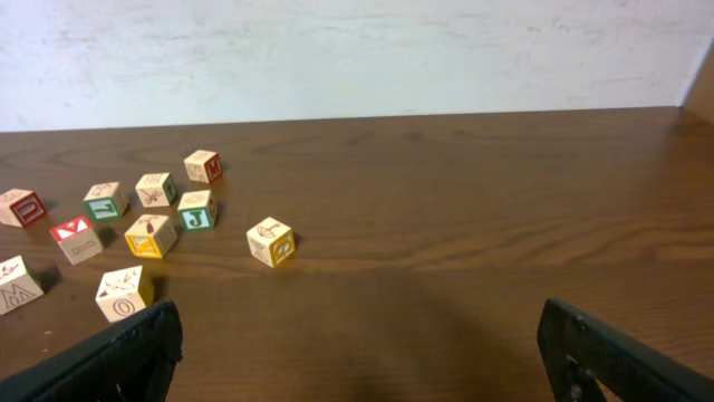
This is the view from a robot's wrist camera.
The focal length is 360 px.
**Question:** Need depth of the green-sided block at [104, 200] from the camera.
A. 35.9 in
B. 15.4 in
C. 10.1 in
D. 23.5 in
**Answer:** B

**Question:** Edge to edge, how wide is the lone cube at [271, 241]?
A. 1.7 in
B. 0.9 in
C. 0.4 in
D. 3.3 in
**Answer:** A

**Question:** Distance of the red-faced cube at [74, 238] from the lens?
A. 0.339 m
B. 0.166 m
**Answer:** A

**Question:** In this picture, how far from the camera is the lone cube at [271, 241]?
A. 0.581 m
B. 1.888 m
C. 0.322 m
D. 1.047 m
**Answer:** C

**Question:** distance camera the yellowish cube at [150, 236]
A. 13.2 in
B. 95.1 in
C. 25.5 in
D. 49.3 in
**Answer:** A

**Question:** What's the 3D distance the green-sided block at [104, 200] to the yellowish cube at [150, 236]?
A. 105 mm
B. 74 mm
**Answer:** A

